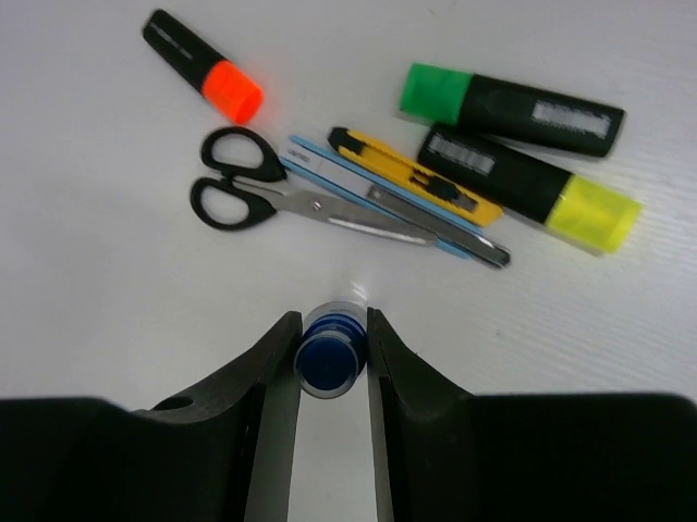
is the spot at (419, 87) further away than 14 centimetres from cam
yes

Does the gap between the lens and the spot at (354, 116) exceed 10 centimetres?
yes

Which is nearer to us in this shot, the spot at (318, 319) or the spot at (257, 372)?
the spot at (257, 372)

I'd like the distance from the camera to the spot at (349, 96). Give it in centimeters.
25 centimetres

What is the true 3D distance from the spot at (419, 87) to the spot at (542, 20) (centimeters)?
7 centimetres

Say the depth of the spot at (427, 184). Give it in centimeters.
23 centimetres

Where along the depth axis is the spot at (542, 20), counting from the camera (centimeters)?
21 centimetres

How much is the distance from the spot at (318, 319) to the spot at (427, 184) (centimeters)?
12 centimetres

